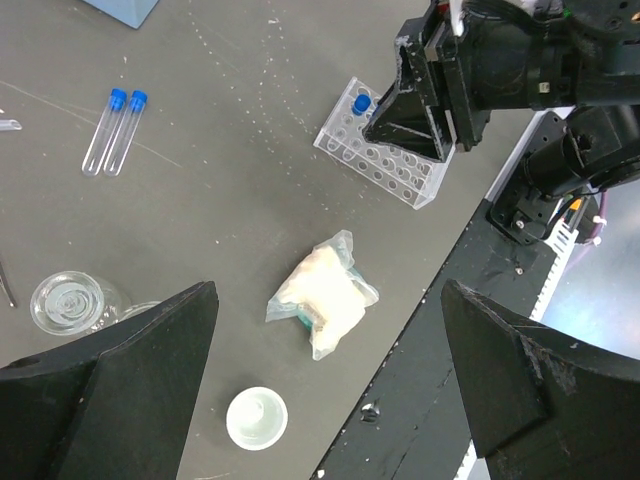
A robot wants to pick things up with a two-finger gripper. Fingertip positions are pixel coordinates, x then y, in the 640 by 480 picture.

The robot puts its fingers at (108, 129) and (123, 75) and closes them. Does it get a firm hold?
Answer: Yes

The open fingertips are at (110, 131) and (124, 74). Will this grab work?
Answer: Yes

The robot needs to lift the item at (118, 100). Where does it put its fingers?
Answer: [[112, 120], [123, 84]]

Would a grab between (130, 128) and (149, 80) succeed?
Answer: Yes

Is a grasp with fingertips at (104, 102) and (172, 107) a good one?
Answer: No

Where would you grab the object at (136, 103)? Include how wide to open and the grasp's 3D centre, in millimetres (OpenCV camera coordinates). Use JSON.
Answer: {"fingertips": [[133, 82], [145, 124]], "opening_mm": 44, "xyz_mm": [-173, -128, 361]}

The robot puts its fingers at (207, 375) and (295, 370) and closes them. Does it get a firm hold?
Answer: No

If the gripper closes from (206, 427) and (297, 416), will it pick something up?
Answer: Yes

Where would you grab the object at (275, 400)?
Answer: [[218, 440], [285, 385]]

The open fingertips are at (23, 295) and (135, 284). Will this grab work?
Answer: Yes

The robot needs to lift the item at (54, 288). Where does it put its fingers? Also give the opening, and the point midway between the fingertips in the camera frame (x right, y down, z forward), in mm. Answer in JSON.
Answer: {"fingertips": [[61, 351], [101, 264]], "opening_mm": 60, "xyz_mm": [-163, 44, 259]}

